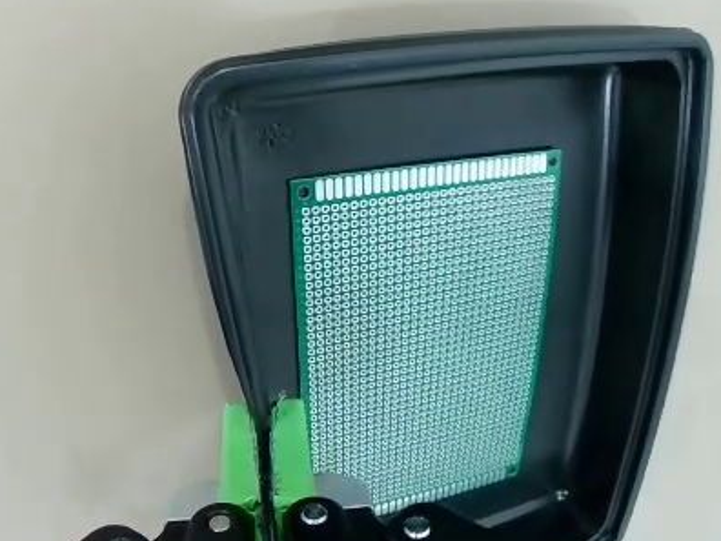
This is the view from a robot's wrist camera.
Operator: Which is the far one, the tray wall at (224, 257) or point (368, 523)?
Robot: The tray wall at (224, 257)
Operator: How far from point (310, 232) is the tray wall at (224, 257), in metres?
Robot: 0.026 m
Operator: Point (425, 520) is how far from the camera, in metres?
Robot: 0.105 m
